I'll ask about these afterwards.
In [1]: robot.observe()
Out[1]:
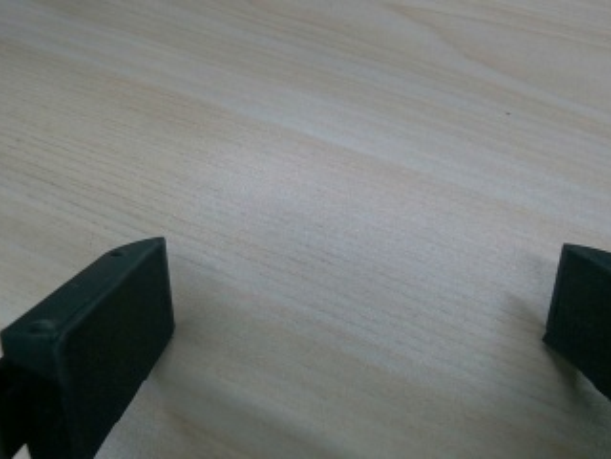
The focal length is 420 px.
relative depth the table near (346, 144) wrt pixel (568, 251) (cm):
4.6
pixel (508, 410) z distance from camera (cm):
9.0
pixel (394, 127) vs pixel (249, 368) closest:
pixel (249, 368)
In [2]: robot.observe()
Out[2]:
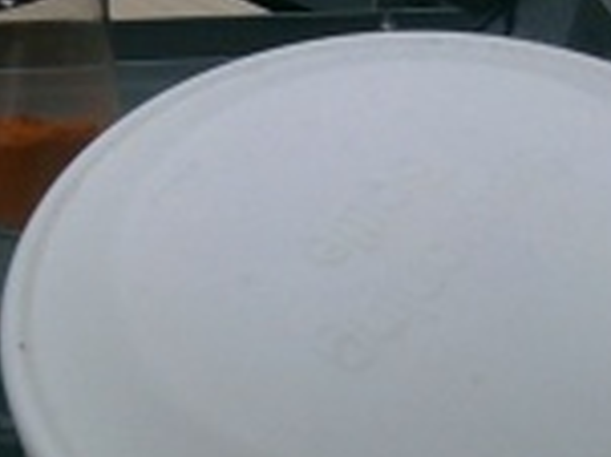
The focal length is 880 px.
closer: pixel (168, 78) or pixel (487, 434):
pixel (487, 434)
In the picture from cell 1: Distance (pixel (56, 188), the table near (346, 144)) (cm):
8.4
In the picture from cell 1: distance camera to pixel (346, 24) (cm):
14.5
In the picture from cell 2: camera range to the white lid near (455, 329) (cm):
7.2
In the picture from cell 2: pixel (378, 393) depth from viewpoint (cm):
6.8
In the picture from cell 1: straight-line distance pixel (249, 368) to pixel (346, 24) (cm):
11.8
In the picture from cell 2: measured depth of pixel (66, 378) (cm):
7.0
